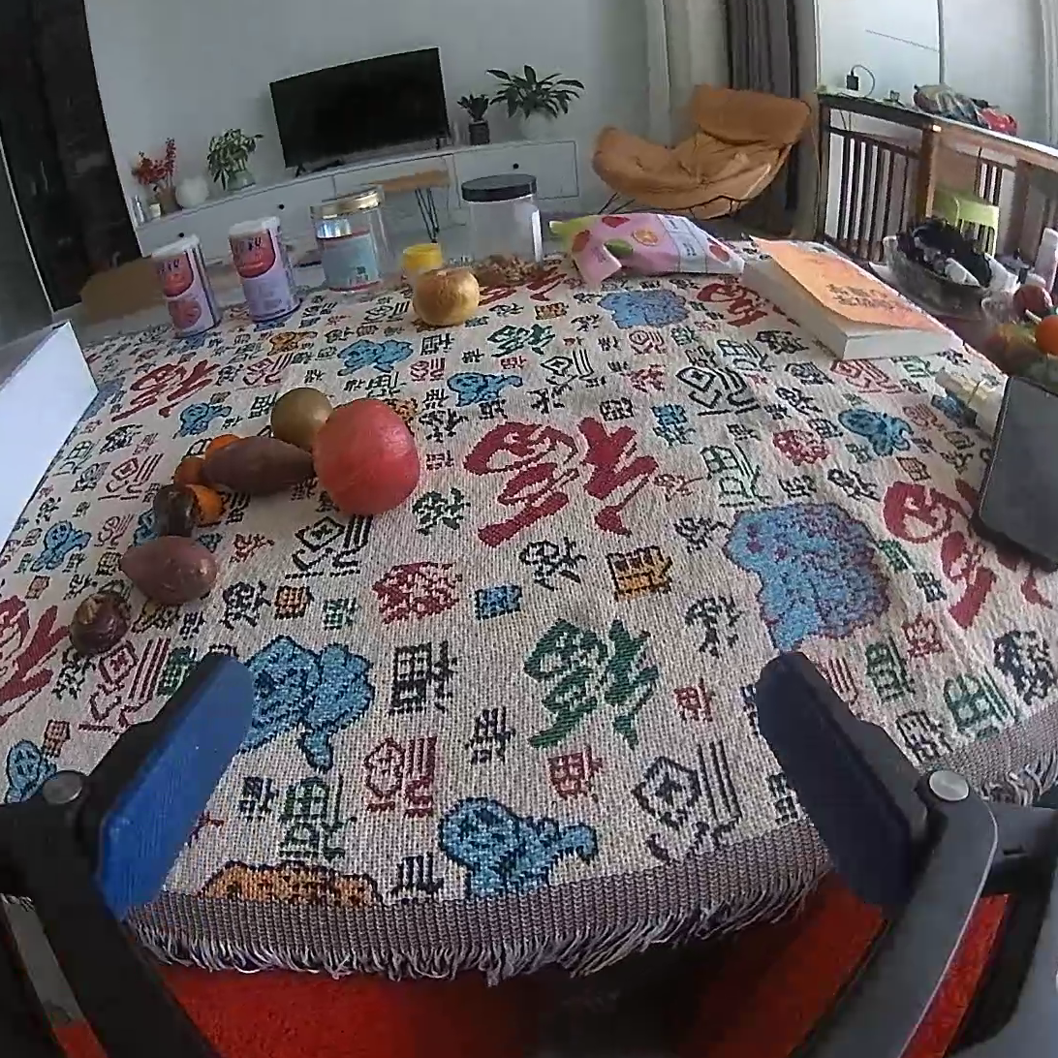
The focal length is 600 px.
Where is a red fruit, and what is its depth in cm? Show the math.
Position in the image: (365, 451)
Endpoints: (342, 405), (389, 510)
Apparent span = sqrt((389 - 342)^2 + (510 - 405)^2) = 115 px
True span: about 6.8 cm
Distance = focal length * true span / apparent span = 600 * 6.8 / 115 = 35.5 cm
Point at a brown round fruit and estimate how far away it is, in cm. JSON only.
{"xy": [300, 411], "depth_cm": 40.5}
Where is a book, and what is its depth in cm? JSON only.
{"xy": [839, 301], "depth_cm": 47.6}
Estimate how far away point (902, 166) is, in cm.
147.7
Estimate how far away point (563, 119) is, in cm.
261.5
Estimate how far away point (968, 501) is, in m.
0.308
